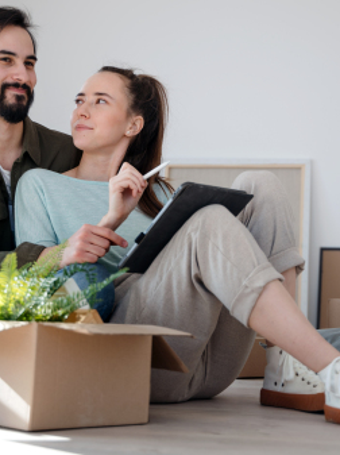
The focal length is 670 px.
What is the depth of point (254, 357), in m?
2.582
